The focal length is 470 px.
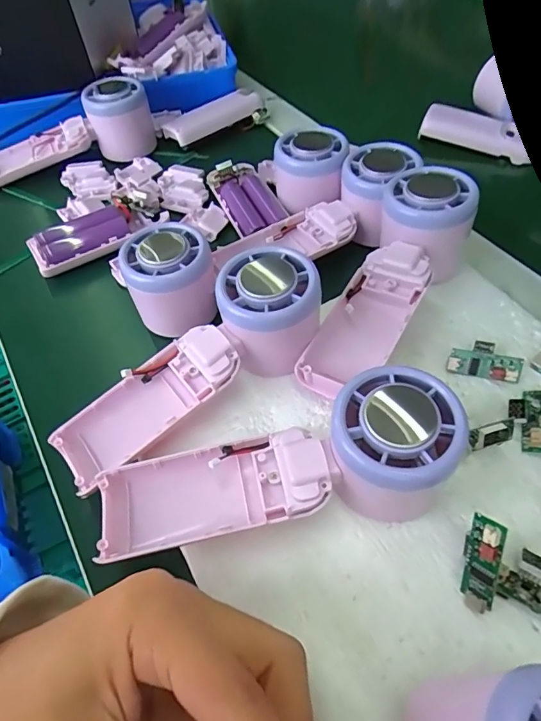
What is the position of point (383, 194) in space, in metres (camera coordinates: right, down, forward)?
(0.072, -0.105, 0.298)

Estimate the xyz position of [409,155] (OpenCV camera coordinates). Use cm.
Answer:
(9.7, -14.4, 32.8)

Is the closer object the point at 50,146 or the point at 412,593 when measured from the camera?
the point at 412,593

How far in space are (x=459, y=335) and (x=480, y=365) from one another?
0.029m

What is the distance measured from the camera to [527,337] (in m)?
0.283

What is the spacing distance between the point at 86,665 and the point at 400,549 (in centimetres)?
13.8

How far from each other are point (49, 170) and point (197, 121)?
0.142m

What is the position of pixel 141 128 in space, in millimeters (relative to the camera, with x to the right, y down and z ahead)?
(-119, -215, 432)

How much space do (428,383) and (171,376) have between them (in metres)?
0.141

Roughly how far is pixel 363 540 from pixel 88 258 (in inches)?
10.97

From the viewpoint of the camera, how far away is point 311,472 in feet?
0.677

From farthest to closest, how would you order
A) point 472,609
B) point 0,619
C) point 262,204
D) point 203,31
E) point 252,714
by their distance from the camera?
point 203,31
point 262,204
point 472,609
point 0,619
point 252,714

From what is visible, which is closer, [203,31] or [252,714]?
[252,714]

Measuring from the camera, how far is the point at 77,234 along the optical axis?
0.356 metres

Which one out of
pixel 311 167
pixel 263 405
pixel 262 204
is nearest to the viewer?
pixel 263 405

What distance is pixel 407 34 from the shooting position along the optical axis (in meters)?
0.850

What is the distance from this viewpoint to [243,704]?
0.444 ft

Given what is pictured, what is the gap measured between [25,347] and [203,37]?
367 millimetres

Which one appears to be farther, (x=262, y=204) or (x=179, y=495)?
(x=262, y=204)

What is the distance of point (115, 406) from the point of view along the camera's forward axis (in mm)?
259

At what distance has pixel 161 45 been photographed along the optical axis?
47.1cm

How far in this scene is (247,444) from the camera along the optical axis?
8.90 inches

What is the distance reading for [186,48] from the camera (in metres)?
0.475
